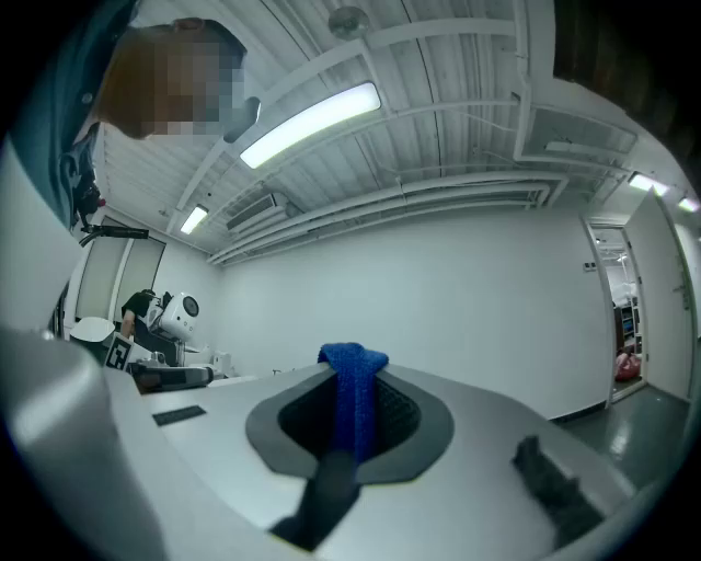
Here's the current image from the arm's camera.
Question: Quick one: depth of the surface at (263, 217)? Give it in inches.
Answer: about 80.1 in

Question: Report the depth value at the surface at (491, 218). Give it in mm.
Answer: about 1375 mm

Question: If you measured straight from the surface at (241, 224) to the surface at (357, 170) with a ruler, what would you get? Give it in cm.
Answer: about 183.9 cm

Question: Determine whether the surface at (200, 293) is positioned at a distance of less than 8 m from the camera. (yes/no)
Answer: yes

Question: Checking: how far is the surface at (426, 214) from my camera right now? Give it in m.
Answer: about 1.718 m

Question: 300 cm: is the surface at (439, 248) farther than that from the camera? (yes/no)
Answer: no

